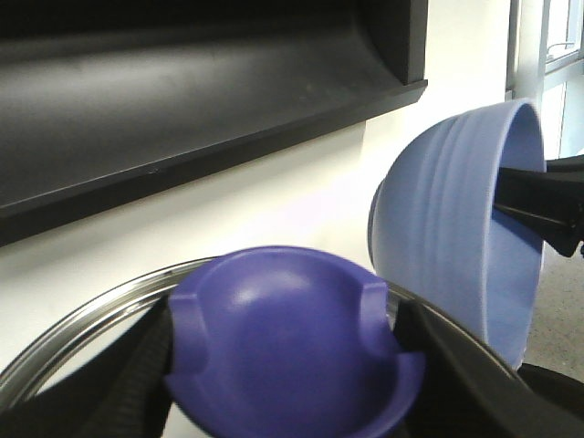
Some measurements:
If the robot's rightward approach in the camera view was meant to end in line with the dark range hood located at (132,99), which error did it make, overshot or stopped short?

Overshot.

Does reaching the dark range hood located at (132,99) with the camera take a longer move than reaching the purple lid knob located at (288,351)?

Yes.

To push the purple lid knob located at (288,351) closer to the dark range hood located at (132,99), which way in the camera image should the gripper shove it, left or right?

Left.

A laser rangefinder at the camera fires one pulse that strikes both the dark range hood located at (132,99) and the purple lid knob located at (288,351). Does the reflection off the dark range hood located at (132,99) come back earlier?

No.

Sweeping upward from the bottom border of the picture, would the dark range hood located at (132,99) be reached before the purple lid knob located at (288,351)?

No.

